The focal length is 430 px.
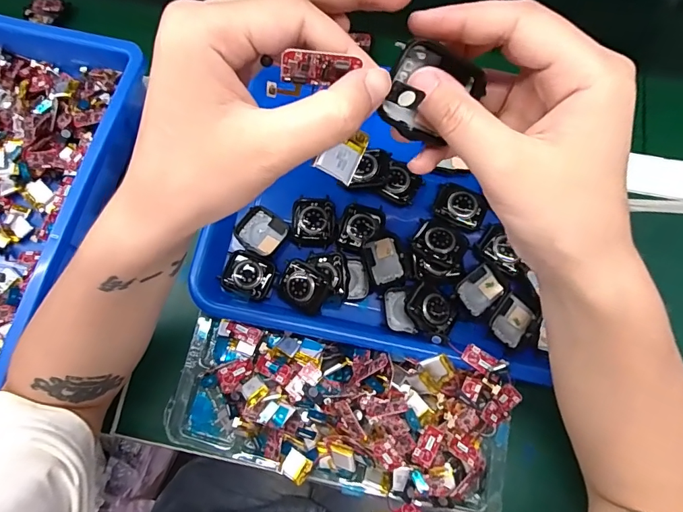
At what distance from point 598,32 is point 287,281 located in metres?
1.79

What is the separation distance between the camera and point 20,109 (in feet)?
1.27

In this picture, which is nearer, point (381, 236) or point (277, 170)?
point (277, 170)

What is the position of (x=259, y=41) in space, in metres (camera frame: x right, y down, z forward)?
(-0.028, -0.072, 0.142)

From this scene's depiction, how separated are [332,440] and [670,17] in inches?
73.21

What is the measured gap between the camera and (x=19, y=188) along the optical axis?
0.38 meters

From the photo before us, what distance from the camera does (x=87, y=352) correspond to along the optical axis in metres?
0.23

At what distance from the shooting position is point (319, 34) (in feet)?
0.49

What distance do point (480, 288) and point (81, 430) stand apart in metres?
0.31

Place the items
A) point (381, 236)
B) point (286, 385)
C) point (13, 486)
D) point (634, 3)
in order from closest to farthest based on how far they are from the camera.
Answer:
point (13, 486) < point (286, 385) < point (381, 236) < point (634, 3)

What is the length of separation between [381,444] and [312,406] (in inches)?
2.26

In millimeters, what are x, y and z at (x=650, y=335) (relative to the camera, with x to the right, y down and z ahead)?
(144, 37, 212)

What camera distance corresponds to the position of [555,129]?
17.5 centimetres

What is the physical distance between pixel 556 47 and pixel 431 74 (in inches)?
1.80

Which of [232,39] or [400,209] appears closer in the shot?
[232,39]

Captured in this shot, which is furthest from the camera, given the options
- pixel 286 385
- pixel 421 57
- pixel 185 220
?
pixel 286 385

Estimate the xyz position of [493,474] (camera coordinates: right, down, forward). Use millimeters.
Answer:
(115, 167, 335)

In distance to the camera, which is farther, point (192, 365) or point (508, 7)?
point (192, 365)

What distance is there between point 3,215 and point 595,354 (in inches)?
18.31

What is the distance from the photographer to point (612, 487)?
27.8 cm

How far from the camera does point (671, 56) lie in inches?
60.85

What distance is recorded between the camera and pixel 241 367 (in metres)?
0.34

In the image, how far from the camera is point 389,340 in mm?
332
